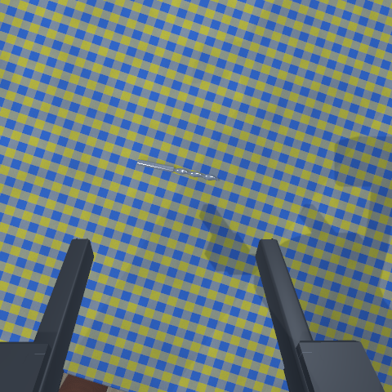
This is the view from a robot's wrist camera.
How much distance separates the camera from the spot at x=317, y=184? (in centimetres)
24.5 centimetres.

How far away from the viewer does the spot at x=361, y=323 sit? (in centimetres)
24.5 centimetres.

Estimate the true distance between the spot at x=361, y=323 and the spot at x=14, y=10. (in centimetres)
37.6 centimetres.

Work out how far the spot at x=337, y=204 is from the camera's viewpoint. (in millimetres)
246 millimetres.

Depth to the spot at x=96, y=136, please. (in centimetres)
23.1 centimetres.

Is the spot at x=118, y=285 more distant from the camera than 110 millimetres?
Yes.

